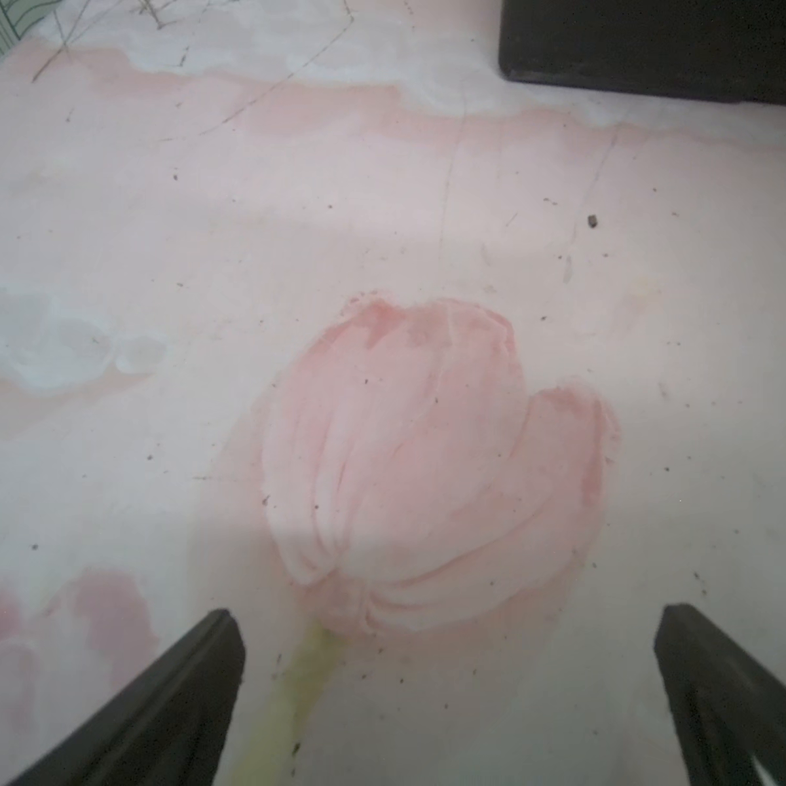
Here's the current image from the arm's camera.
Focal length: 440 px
Question: Say whether the arm needs to shift left or right to align with the black box @ [750, 48].
Answer: Right

Question: Robot self-check: advance 9.5 centimetres in gripper direction; still short of the black box @ [750, 48]?
Answer: Yes

